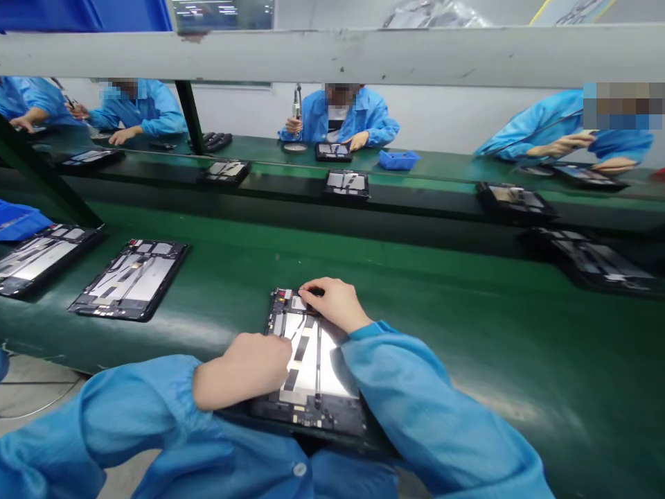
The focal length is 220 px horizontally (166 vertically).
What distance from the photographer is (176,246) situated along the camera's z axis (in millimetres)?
459

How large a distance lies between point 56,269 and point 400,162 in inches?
47.88

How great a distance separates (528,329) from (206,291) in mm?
618

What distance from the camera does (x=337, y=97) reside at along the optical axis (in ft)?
3.213

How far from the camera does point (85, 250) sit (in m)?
0.383

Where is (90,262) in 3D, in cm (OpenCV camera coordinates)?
(-54.6, 4.3, 36.8)

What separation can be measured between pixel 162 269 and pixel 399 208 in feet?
2.448

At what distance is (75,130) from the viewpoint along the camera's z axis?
3.266 ft

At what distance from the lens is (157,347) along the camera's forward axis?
0.314 m

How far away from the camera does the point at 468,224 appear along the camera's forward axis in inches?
30.93

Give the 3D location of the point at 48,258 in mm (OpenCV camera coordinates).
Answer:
(-645, 30, 340)

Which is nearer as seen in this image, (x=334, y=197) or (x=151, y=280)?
(x=151, y=280)

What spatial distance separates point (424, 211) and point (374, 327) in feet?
1.933

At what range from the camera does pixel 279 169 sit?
116.4cm

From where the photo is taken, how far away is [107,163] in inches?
31.31

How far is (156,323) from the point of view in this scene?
34.3 centimetres

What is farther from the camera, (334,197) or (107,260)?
(334,197)

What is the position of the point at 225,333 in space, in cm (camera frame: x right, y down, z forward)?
(-19.0, 20.2, 36.5)

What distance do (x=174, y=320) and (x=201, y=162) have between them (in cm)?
94.2

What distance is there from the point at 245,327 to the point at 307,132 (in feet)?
4.296
